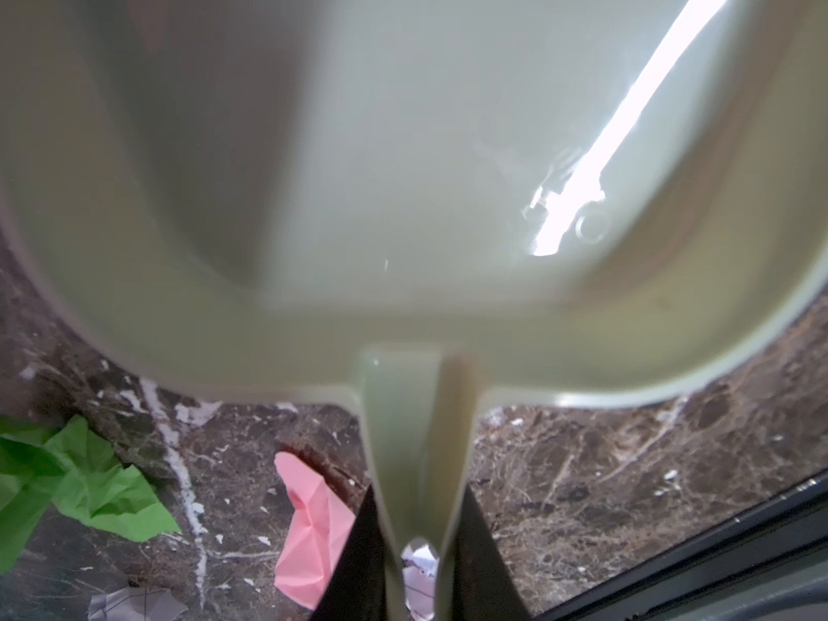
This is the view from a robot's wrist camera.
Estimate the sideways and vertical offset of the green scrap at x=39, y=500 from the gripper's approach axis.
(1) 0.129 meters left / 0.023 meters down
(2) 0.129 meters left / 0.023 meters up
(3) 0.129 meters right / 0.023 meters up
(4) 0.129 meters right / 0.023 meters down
(1)
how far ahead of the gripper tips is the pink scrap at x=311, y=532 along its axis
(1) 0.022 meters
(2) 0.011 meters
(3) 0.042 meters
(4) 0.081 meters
(1)
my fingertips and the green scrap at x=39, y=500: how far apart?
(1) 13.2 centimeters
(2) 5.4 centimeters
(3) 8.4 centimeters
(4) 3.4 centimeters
(1)
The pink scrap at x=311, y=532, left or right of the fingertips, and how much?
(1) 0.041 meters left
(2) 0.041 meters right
(1)
